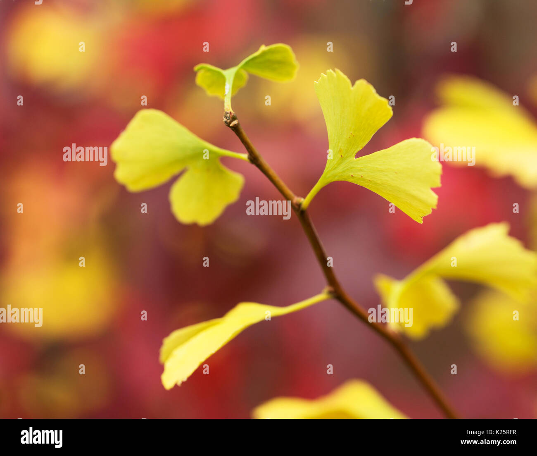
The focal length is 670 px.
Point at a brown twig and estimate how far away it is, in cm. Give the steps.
Pixel: (329, 270)
Endpoints: (224, 115), (449, 416)
Size in pixels = √((449 − 224)² + (416 − 115)²) = 376 px
Actual size ≈ 14.6 cm
Depth = focal length × actual size / size in pixels = 670 × 14.6 / 376 = 26.0 cm
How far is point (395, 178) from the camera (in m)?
0.234
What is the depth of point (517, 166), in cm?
35.2
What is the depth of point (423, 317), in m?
0.341
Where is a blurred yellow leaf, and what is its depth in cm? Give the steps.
Pixel: (214, 337)
Endpoints: (162, 363), (327, 294)
Size in pixels = √((327 − 162)² + (363 − 294)²) = 179 px
Actual size ≈ 6.5 cm
Depth = focal length × actual size / size in pixels = 670 × 6.5 / 179 = 24.3 cm
